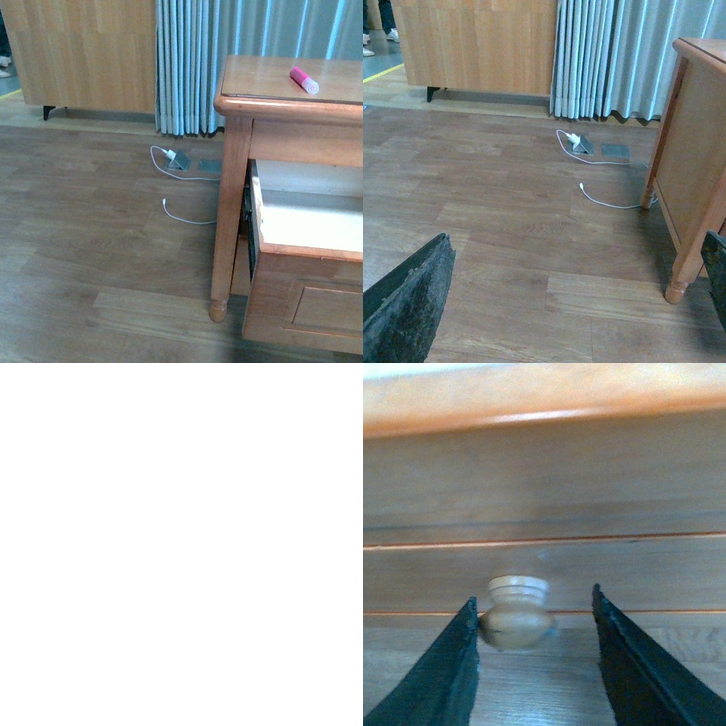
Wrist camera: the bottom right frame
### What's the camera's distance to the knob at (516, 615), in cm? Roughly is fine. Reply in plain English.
It's about 10 cm away.

